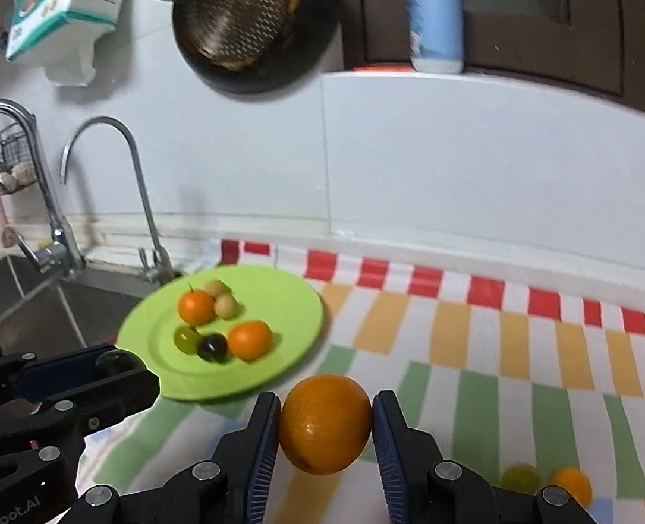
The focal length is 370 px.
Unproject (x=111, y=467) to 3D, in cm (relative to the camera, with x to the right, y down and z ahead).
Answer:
(-17.0, 15.8, 22.1)

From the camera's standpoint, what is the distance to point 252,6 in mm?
325

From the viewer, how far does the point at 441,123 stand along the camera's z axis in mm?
366

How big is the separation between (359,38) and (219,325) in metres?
0.391

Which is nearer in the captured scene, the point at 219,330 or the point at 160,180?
the point at 219,330

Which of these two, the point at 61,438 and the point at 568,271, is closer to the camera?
the point at 61,438

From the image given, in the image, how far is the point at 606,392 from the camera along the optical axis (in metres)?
0.253

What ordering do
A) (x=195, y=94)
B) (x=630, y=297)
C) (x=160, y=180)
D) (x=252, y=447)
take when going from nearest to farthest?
(x=252, y=447), (x=630, y=297), (x=195, y=94), (x=160, y=180)

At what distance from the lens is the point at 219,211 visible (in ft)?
1.728

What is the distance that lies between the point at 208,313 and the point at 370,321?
0.560 feet

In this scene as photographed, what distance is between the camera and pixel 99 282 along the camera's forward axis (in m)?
0.539

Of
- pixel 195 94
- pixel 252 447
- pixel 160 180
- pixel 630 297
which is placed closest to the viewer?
pixel 252 447

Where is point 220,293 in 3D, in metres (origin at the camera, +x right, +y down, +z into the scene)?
(-0.117, 0.034, 0.408)

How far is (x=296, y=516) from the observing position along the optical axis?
0.636 ft

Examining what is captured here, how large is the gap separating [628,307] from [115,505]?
0.517 meters

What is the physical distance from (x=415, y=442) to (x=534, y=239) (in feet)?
1.257

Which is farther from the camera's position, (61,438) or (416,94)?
(416,94)

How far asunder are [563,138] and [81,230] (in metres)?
0.842

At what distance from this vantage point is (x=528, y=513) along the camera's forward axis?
5.6 cm

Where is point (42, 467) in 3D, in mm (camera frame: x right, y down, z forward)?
(-74, 50, 63)

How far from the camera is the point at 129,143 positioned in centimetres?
39.6

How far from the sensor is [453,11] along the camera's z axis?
0.310 m

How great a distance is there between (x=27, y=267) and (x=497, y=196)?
0.916m
